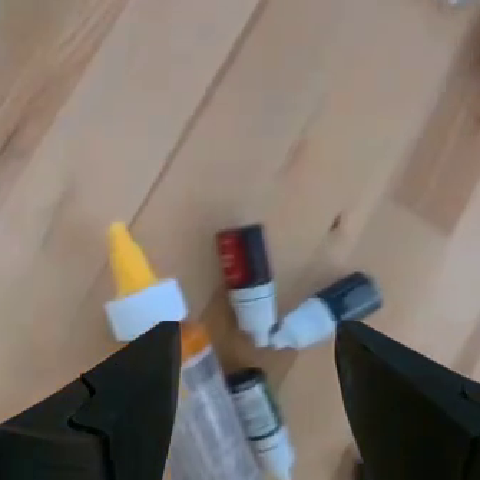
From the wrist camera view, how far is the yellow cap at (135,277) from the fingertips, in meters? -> 0.067
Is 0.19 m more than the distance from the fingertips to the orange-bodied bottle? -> yes
